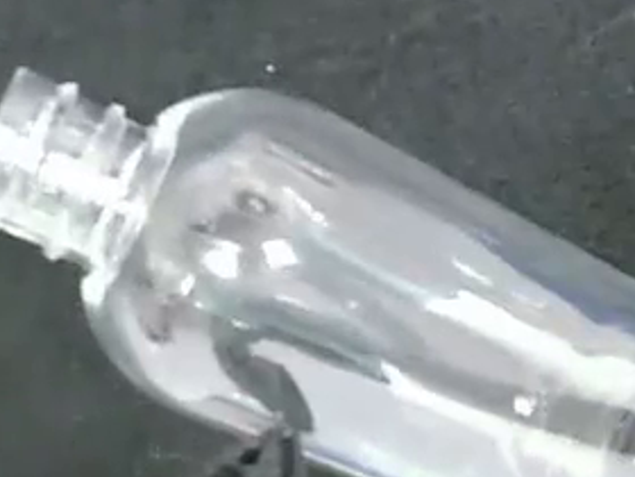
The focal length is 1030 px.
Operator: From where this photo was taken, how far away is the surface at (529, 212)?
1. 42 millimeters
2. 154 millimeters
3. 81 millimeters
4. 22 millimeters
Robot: 2
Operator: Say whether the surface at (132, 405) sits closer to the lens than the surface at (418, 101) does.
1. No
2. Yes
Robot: 1
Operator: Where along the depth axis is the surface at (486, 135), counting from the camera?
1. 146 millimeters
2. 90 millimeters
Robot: 1
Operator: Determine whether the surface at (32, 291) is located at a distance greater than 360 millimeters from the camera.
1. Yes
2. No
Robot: 2
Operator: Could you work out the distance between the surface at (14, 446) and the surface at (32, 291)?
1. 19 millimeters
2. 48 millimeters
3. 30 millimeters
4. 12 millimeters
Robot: 3
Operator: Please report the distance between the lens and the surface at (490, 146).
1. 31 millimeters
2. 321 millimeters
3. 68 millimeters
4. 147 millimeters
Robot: 4
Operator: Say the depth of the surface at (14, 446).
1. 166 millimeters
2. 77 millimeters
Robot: 1
